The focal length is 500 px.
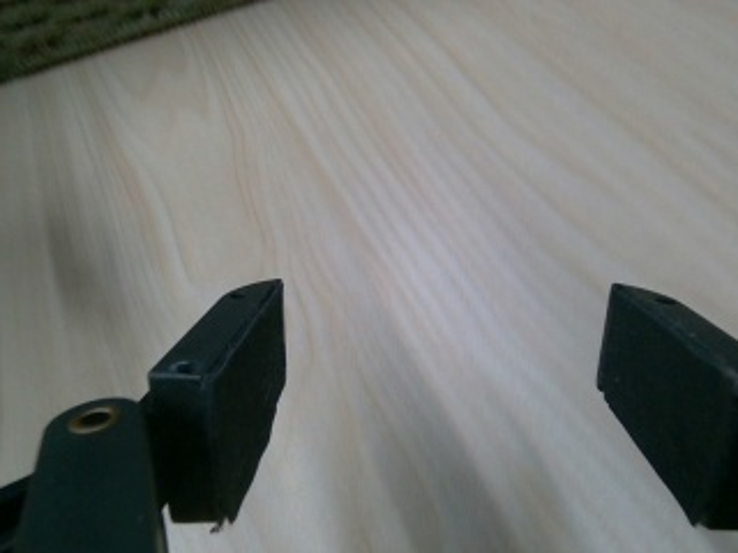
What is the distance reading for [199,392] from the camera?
64 mm

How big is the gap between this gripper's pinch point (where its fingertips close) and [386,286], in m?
0.05

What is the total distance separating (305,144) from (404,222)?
59 millimetres

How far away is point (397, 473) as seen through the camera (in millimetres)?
133

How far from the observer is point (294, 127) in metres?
0.21

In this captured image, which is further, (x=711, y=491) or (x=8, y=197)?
(x=8, y=197)

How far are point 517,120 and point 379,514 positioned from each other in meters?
0.15

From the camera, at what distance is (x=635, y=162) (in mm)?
183

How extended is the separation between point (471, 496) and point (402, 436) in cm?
2.4

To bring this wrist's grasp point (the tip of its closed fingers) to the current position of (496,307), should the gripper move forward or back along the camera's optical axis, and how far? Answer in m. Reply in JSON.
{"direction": "forward", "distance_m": 0.044}

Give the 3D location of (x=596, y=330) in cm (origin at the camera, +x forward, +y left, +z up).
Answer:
(14.8, -6.9, -1.6)

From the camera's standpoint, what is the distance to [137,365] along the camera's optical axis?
0.522ft

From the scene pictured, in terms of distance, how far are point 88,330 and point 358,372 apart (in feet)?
0.30

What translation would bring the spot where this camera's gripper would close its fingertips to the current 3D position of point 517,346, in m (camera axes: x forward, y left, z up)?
(0.036, -0.030, -0.015)

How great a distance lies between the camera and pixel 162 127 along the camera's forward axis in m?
0.22

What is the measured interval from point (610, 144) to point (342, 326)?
12.5cm

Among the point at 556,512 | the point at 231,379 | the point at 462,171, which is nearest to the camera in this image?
the point at 231,379

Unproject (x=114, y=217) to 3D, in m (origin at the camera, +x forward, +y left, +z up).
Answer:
(0.195, 0.097, 0.022)

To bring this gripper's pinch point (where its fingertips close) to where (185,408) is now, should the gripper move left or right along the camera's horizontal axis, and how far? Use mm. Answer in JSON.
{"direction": "left", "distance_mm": 38}

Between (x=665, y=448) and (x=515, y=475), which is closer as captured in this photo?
(x=665, y=448)

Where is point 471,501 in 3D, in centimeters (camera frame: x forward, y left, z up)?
(12.7, -2.6, -5.8)

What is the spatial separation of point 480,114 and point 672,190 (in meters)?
0.08

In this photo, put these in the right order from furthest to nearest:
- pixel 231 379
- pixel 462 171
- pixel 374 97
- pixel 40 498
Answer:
pixel 374 97 → pixel 462 171 → pixel 231 379 → pixel 40 498

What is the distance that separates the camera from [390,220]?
0.589 ft

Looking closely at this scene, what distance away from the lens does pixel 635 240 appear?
0.538 feet

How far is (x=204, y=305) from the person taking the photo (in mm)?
169

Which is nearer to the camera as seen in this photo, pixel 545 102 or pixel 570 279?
pixel 570 279
